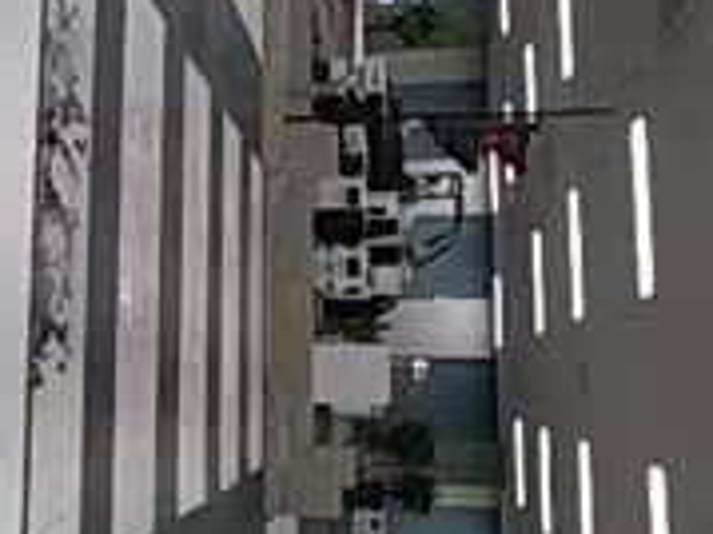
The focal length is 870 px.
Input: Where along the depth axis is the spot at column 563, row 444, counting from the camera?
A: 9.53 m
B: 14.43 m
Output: A
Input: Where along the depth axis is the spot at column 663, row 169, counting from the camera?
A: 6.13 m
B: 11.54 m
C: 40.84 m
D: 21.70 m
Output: A
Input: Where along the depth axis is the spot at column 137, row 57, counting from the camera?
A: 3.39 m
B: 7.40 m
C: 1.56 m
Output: A
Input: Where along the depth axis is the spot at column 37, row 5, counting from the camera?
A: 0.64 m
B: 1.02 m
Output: A
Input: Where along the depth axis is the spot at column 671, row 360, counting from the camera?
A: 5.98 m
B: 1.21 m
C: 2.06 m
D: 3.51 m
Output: A
